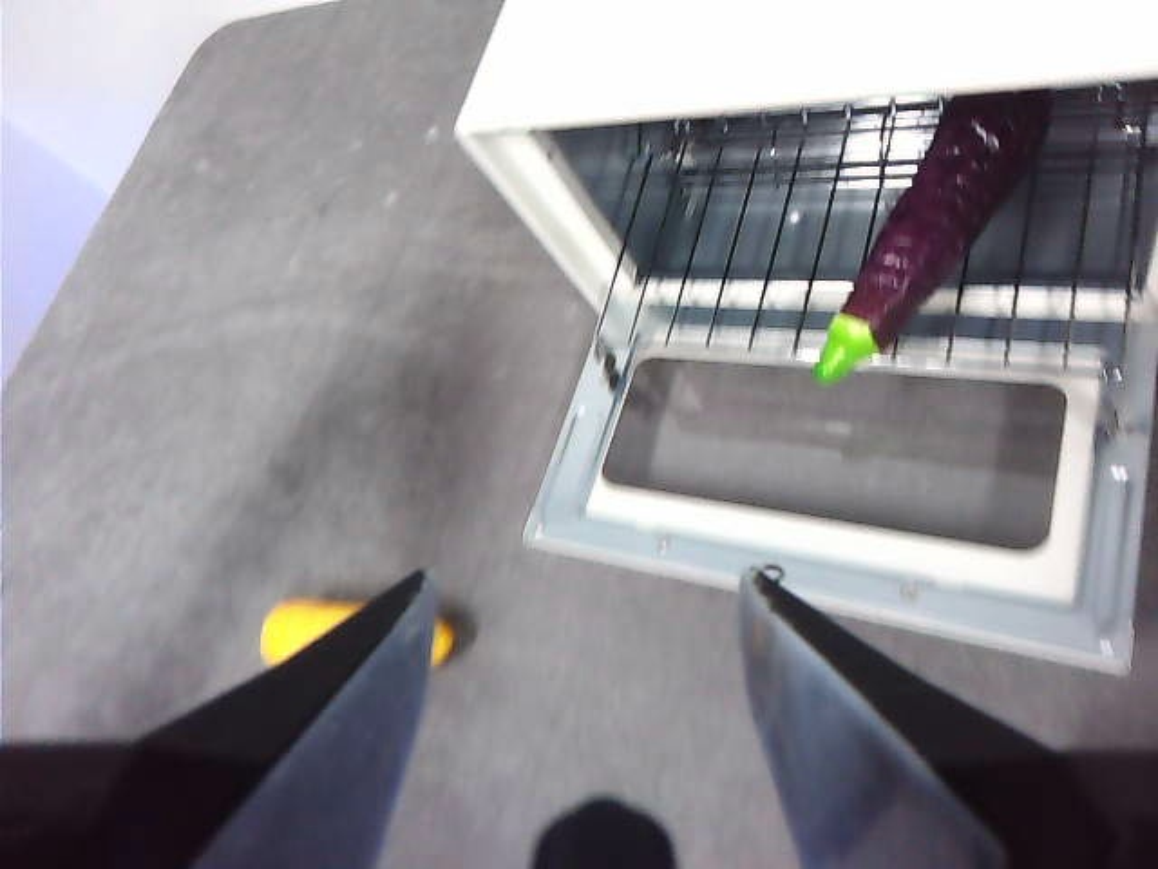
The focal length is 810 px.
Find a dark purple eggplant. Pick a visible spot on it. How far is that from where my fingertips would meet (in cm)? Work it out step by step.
Where the fingertips would meet: at (592, 589), depth: about 13.4 cm
Dark purple eggplant: at (941, 210), depth: about 34.6 cm
Ahead = object depth - fingertip depth = 34.6 - 13.4 = 21.2 cm
Right of the fingertips: about 14.7 cm
Down from the fingertips: about -11.9 cm
Total distance = sqrt(ahead^2 + right^2 + down^2) = sqrt(21.2^2 + 14.7^2 + (-11.9)^2) = 28.4 cm
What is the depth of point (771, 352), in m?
0.45
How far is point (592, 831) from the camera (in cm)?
41.7
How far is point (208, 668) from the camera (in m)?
0.56
